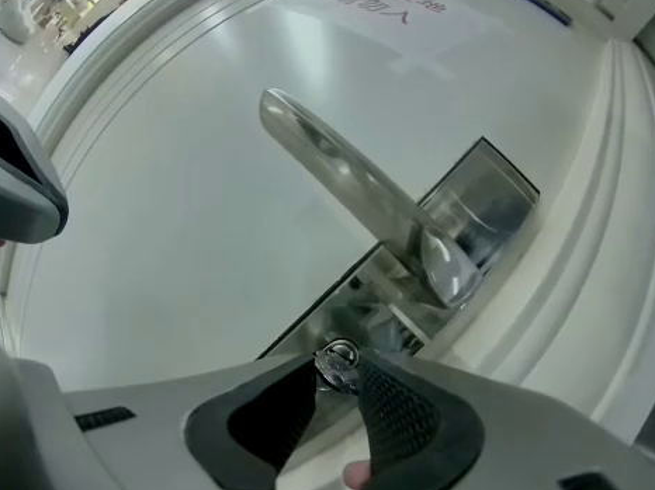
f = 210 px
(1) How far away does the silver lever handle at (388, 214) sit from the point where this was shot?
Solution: 7.5 cm
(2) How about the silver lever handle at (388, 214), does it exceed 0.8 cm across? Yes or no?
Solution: yes
